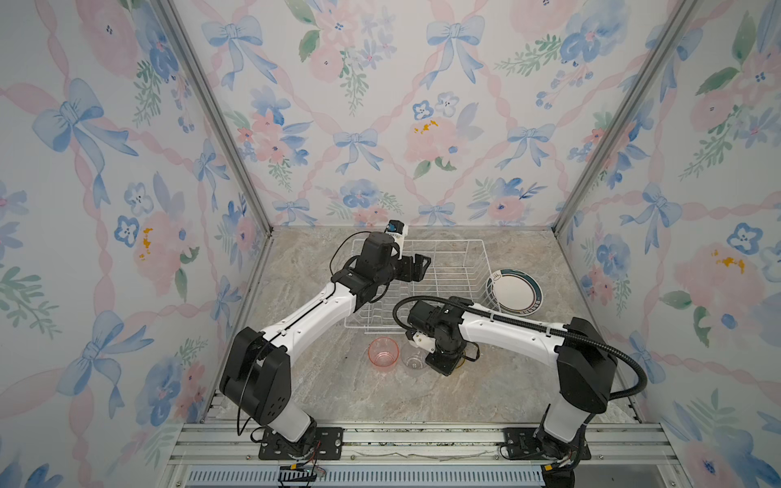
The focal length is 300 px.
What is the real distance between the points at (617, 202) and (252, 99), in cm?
113.5
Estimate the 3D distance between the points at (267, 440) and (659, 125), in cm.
129.2
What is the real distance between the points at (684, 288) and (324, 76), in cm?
105.5
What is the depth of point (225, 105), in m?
0.888
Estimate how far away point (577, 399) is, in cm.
48.1
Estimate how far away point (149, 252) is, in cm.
65.4
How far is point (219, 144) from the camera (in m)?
0.942
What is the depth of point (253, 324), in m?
0.967
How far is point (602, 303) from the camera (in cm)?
101.3
